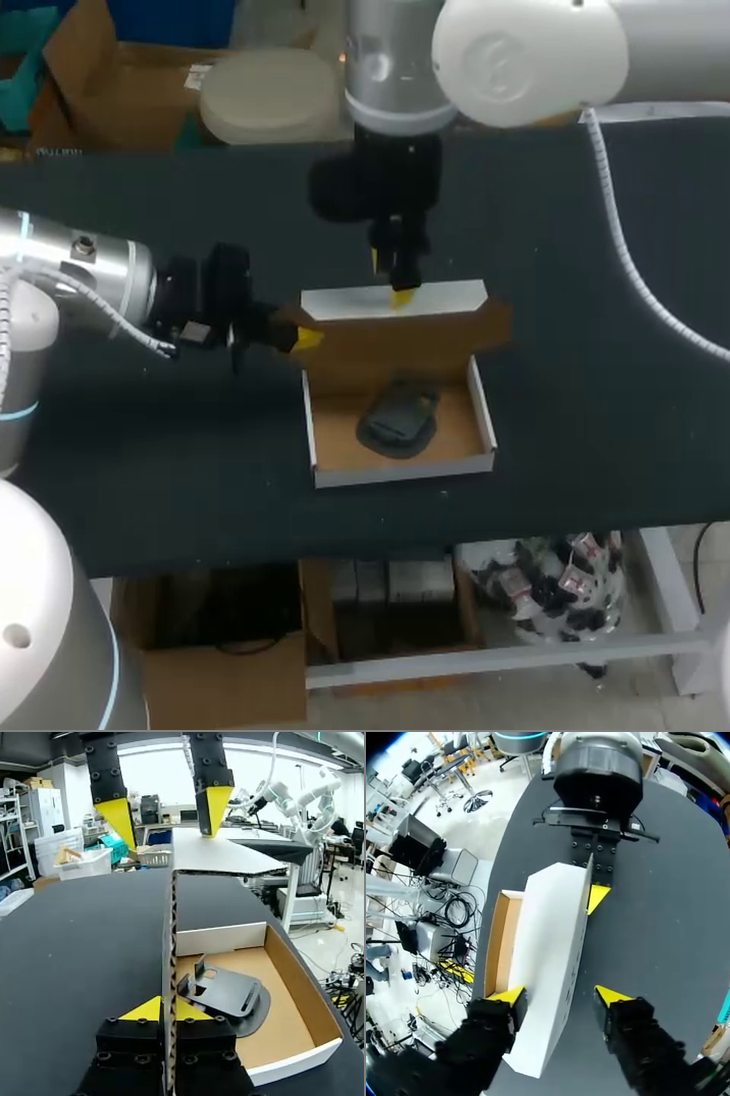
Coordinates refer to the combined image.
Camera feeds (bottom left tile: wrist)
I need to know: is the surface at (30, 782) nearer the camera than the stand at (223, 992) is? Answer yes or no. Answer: no
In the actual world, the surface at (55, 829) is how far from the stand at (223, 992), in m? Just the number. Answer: 3.912
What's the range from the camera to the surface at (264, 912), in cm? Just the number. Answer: 39.2
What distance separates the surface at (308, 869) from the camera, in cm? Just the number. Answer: 167.1
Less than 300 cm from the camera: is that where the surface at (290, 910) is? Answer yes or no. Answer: yes
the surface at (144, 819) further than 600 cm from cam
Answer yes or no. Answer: no
